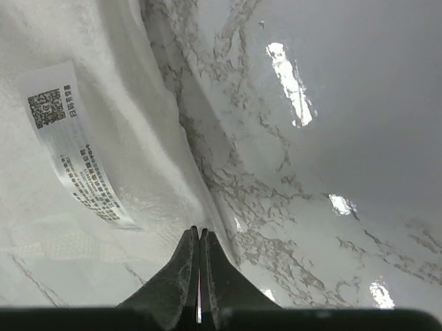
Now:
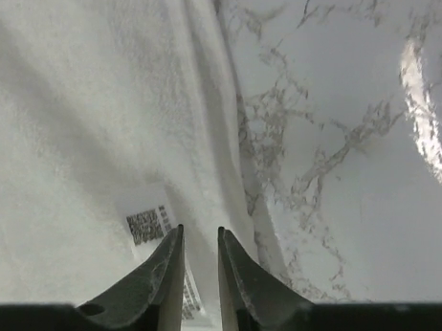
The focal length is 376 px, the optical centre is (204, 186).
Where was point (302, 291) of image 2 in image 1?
[249, 190]
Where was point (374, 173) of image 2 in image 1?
[302, 7]
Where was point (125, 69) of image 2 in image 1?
out of view
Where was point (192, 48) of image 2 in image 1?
out of view
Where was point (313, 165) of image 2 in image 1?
[230, 12]
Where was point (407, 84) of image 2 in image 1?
out of view
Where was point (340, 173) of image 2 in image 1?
[262, 17]
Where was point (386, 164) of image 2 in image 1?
out of view
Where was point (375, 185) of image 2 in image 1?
[306, 24]
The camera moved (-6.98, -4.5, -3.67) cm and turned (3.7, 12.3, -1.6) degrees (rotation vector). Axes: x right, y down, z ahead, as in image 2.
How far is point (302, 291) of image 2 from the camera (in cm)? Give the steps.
Match in image 1: (249, 190)
Lens distortion: small
Without the rotation = (249, 190) rotated by (-3.7, -12.3, 1.6) degrees = (167, 215)
Parallax in x = 167 − 302 = -135 px
Pixels from centre = 167 − 204 = -37 px
Depth = (focal length × move right − pixels from centre × move ahead) ÷ parallax = (376 × (-6.98) − (-37) × (-3.67)) ÷ (-135) = (-2624.48 − 135.79) ÷ (-135) = -2760.27 ÷ (-135) = 20.4 cm
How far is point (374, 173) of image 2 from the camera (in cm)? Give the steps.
Match in image 1: (302, 7)
Lens distortion: small
Without the rotation = (302, 7) rotated by (-3.7, -12.3, 1.6) degrees = (222, 43)
Parallax in x = 222 − 374 = -152 px
Pixels from centre = 222 − 204 = 18 px
Depth = (focal length × move right − pixels from centre × move ahead) ÷ parallax = (376 × (-6.98) − 18 × (-3.67)) ÷ (-152) = (-2624.48 − (-66.06)) ÷ (-152) = -2558.42 ÷ (-152) = 16.8 cm
